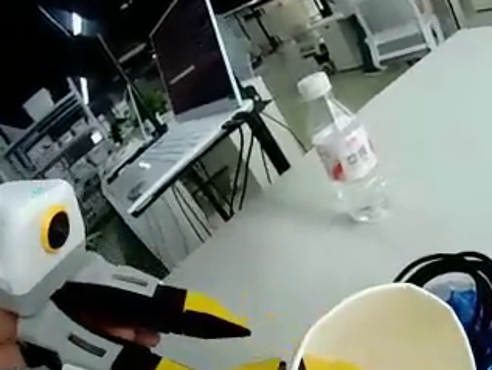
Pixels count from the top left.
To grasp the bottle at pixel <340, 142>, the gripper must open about 54 mm.
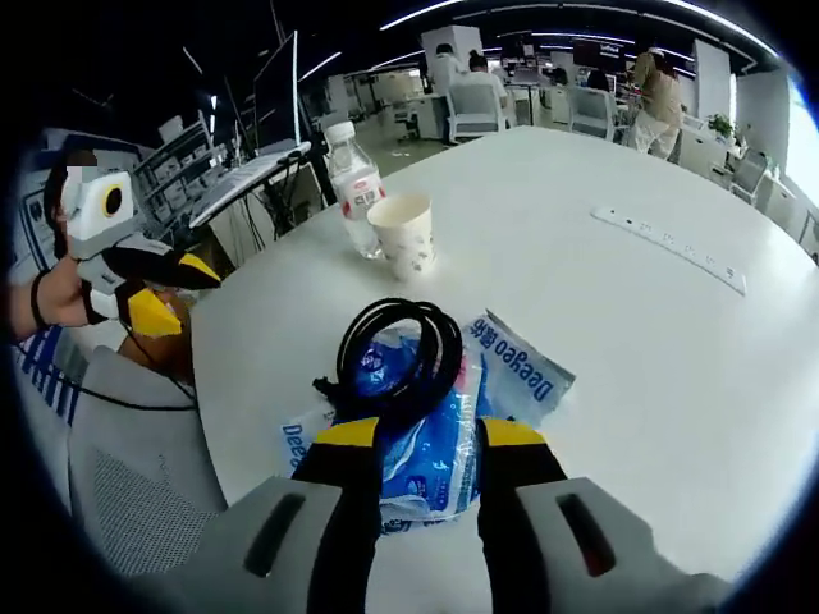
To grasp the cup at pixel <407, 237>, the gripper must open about 50 mm.
